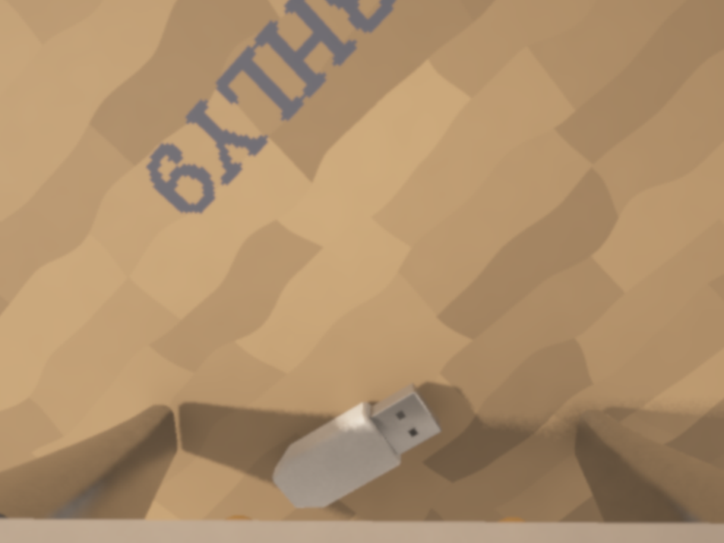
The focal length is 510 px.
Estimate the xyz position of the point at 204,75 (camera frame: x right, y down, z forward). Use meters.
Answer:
(-0.030, -0.038, 0.102)

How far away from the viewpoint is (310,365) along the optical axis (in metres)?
0.118

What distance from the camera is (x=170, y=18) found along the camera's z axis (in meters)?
0.099

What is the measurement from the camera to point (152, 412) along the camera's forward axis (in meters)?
0.114

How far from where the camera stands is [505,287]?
0.111 metres

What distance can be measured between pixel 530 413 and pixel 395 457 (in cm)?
3.4

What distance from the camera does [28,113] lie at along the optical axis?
0.346 feet

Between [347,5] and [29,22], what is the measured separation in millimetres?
60

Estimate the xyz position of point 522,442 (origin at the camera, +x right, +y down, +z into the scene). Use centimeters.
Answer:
(3.9, 4.2, 12.1)

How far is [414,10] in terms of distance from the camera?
97 millimetres

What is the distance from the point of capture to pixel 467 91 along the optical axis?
10.1 centimetres

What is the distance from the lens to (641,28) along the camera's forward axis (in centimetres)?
9.6
